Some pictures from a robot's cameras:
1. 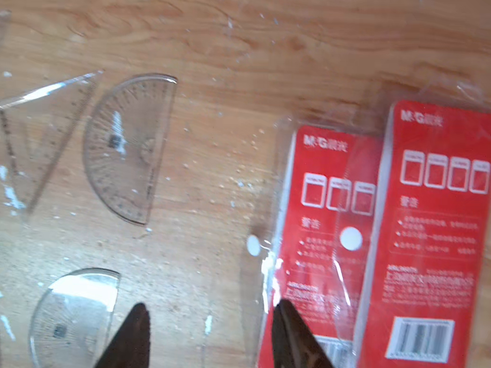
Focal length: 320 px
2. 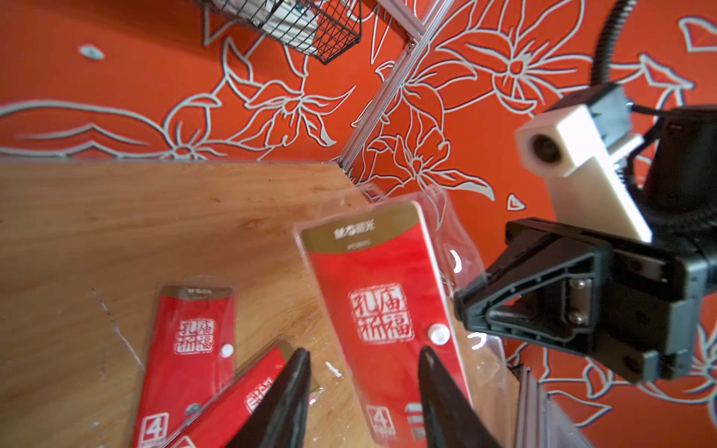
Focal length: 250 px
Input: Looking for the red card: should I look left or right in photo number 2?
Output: left
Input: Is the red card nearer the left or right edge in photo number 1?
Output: right
